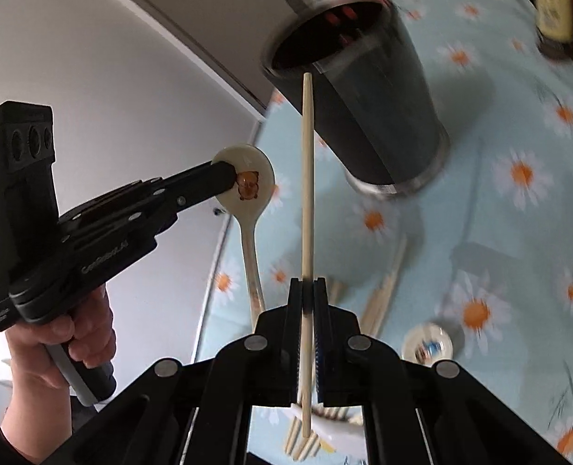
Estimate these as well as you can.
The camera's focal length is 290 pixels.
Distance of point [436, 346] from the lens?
19.1 centimetres.
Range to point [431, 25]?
30.6 centimetres.
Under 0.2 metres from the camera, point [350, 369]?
Yes.
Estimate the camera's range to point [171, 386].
6.4 centimetres.
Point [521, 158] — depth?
19.3 centimetres.
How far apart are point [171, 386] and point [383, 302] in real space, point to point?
20.8 centimetres.
